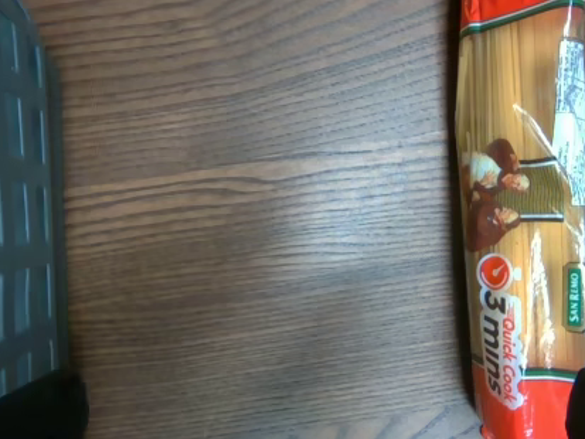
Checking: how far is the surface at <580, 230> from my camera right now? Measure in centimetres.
I'd estimate 20.7 cm.
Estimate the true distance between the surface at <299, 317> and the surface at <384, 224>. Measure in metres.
They're about 0.074 m apart.
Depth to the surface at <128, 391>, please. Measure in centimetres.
Estimated at 26.7 cm.
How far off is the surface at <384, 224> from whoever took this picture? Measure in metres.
Somewhere near 0.267 m.
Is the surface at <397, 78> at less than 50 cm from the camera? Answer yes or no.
yes
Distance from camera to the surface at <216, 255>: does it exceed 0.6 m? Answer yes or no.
no
